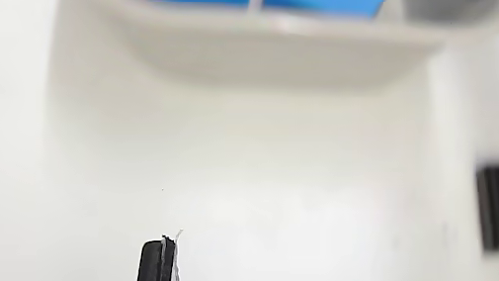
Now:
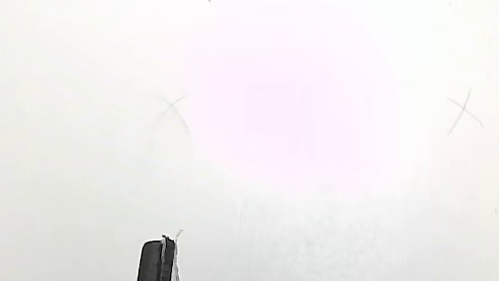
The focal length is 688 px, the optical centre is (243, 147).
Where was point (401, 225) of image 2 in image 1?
out of view
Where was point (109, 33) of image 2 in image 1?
out of view
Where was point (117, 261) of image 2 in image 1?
out of view
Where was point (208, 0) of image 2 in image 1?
out of view
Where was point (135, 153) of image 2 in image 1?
out of view
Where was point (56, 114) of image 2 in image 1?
out of view
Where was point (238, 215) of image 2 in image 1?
out of view
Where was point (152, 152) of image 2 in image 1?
out of view
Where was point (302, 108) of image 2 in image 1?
out of view
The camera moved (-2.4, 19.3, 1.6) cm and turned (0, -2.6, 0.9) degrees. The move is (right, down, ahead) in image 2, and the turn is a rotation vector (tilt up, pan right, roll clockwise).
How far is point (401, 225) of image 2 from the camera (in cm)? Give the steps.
In image 1: out of view, so can't triangulate
Depth ≈ 22.4 cm
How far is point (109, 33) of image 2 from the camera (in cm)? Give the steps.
In image 1: out of view, so can't triangulate
Depth ≈ 24.4 cm
